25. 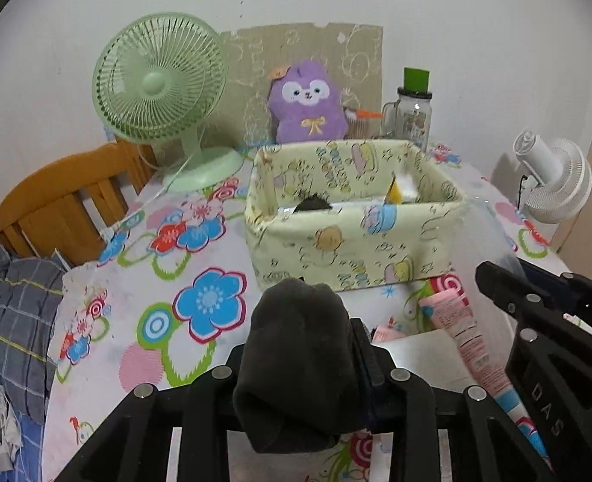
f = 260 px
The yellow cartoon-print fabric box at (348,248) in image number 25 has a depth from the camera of 21 cm.
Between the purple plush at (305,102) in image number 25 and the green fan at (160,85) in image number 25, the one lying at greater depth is the purple plush.
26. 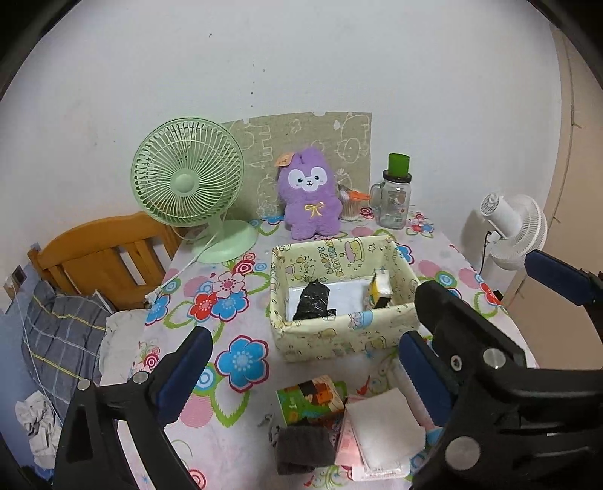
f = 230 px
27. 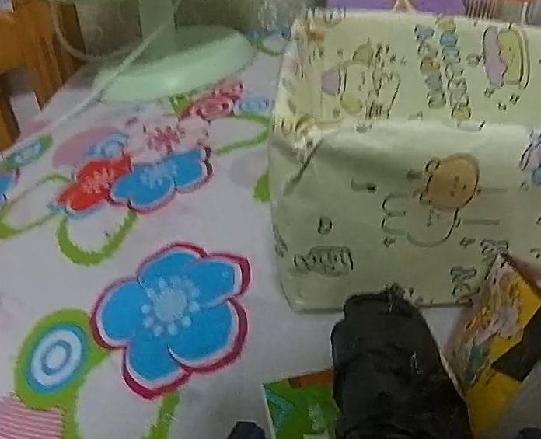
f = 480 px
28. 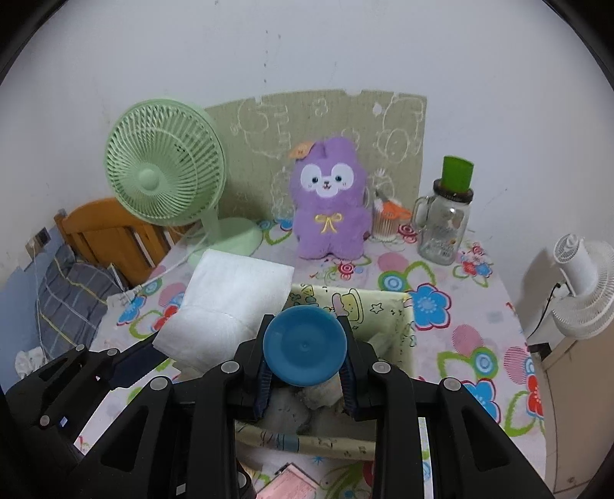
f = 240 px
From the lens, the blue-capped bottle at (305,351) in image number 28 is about 7 cm away.
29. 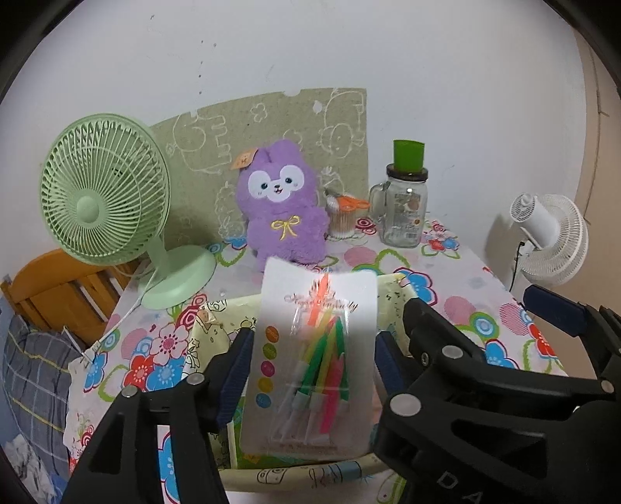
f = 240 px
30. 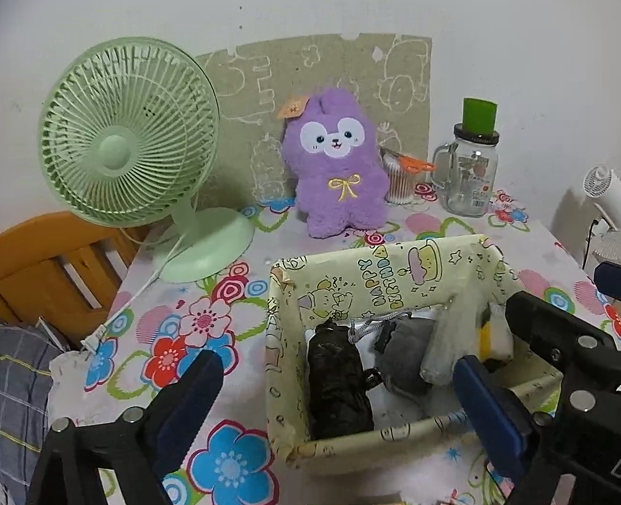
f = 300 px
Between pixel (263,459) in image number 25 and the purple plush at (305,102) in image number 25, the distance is 52 cm.
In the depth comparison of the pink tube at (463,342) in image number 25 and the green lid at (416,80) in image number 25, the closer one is the pink tube.
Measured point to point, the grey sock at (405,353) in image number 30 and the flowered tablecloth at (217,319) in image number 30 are 22 cm apart.
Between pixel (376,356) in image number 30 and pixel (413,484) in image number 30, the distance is 12 cm.
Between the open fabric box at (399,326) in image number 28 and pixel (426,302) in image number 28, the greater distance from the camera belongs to pixel (426,302) in image number 28.
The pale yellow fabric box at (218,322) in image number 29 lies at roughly 21 cm from the camera.
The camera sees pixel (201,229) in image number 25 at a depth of 36 cm.
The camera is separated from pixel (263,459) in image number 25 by 14 cm.
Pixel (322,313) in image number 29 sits 13 cm from the camera.
